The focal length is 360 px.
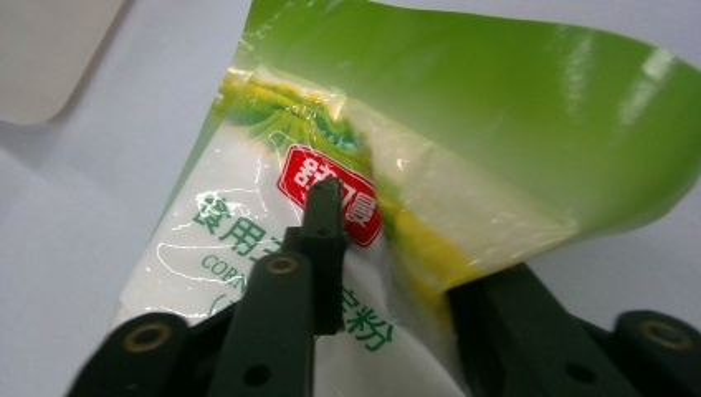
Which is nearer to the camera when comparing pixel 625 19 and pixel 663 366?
pixel 663 366

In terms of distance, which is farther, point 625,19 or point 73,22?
point 73,22

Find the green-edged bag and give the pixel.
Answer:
(273, 205)

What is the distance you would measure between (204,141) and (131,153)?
0.046 m

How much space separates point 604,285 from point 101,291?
188mm

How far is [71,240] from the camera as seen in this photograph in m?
0.167

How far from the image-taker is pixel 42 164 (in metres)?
0.188

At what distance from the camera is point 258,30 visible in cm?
14.9

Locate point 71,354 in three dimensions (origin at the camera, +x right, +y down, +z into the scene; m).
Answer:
(-0.118, 0.067, 0.152)

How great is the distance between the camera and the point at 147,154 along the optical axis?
165 mm

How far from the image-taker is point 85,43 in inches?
6.99

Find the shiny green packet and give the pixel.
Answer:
(511, 106)

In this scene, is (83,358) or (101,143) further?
(101,143)

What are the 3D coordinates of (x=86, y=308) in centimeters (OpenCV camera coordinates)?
(-11.4, 4.8, 15.5)

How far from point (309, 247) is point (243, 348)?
0.090 ft

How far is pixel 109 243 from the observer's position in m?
0.159

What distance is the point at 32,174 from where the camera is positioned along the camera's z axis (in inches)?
7.42

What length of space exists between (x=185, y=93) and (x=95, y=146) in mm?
57

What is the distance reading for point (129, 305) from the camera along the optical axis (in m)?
0.133
